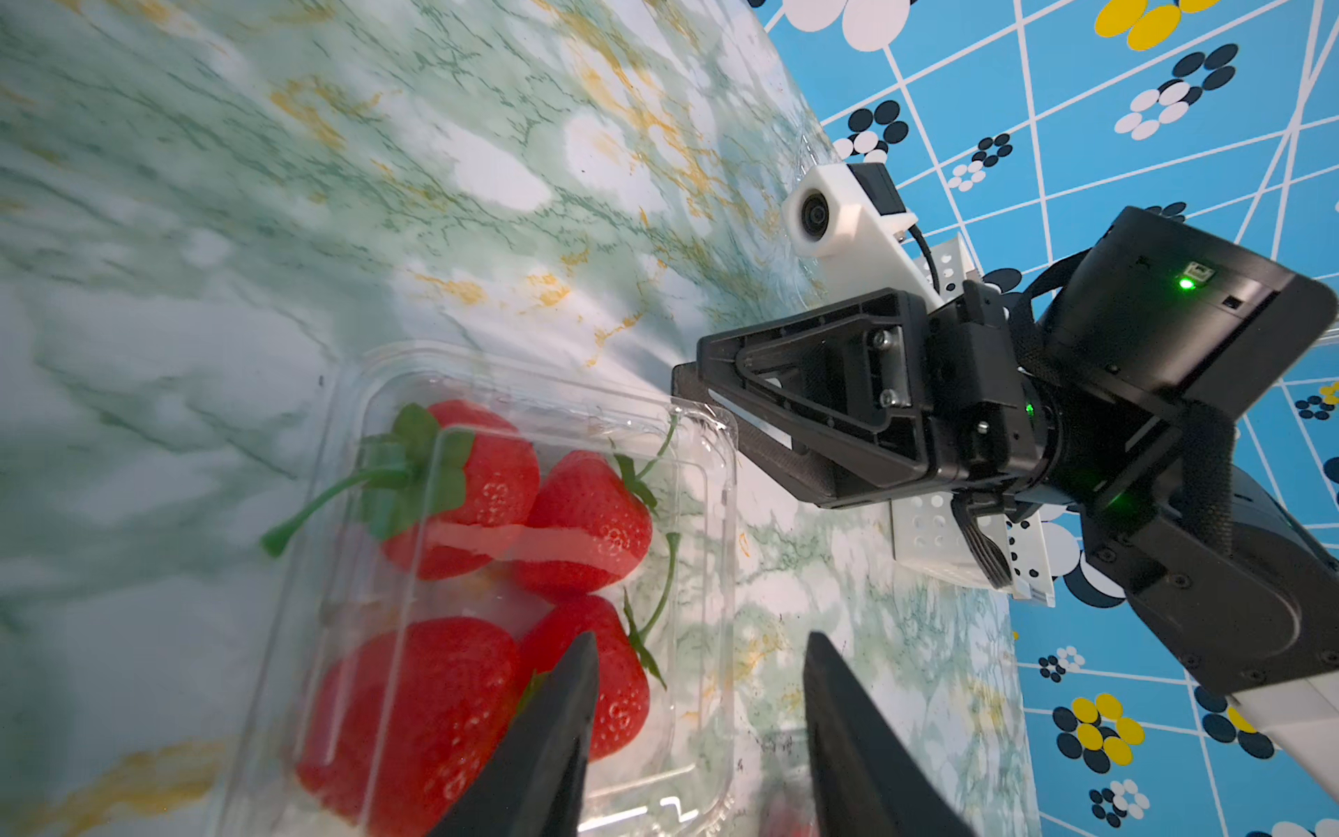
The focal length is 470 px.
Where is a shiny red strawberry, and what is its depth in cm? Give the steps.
Pixel: (588, 501)
Opposite edges: (530, 510), (647, 550)
Span in pixels = √((647 − 530)² + (550 − 510)²) = 124 px
Real span ≈ 3.9 cm
Depth = focal length × real span / span in pixels = 470 × 3.9 / 124 = 14.8 cm
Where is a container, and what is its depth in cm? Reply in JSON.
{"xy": [351, 597], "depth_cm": 11.6}
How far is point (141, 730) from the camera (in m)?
0.089
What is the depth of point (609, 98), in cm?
22.3
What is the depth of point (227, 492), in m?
0.103
